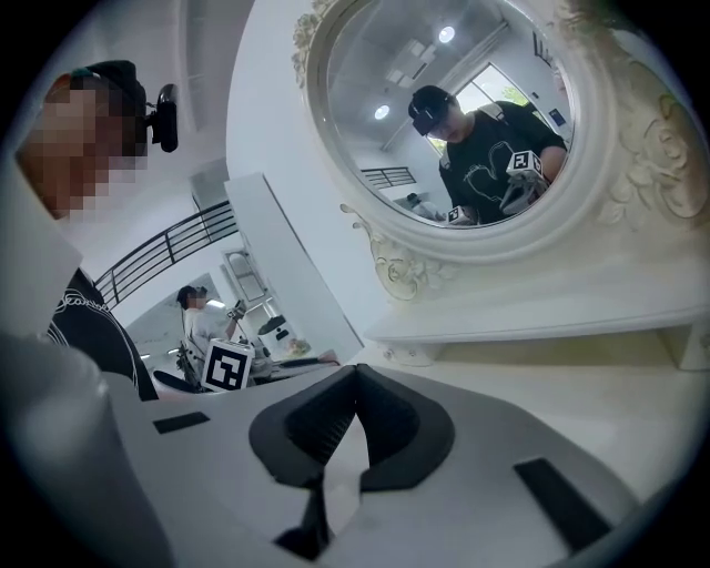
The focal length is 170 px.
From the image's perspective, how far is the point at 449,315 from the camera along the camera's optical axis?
26.9 centimetres

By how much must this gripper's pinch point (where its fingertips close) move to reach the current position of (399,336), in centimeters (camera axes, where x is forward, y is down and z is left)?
(19.1, 4.9, -8.8)

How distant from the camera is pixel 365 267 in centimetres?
51.0

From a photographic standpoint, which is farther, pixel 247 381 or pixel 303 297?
pixel 303 297

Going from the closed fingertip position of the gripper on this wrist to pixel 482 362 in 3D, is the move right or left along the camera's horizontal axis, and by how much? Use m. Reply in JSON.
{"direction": "right", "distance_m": 0.221}

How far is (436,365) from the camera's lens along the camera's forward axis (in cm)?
29.5

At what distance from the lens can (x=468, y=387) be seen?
20.7 cm

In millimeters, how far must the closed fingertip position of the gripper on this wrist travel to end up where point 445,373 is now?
259

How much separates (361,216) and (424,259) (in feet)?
0.60

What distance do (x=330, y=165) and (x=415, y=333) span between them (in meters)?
0.43

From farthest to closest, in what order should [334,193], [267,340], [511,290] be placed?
[267,340] > [334,193] > [511,290]

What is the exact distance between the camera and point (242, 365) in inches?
7.01

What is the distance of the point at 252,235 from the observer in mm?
815

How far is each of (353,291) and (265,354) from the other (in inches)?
18.34

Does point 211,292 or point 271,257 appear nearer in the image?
point 271,257

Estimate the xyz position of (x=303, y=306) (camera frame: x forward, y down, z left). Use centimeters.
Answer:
(85.9, 13.2, 27.9)

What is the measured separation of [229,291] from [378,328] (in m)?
3.02

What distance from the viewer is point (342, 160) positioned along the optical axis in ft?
1.19

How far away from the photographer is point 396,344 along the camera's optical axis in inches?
13.12

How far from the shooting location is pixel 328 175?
1.324 ft

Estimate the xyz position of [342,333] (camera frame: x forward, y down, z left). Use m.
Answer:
(0.919, 0.291, 0.079)

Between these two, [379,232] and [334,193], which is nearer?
[379,232]

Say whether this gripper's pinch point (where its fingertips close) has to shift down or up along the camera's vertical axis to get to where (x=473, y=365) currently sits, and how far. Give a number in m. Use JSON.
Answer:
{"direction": "down", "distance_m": 0.092}

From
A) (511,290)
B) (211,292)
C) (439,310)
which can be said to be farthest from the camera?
(211,292)

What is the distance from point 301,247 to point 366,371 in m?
0.92

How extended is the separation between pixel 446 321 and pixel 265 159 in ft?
3.69

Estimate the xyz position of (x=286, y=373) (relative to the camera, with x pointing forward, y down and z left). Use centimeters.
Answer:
(21.2, 13.1, 9.9)
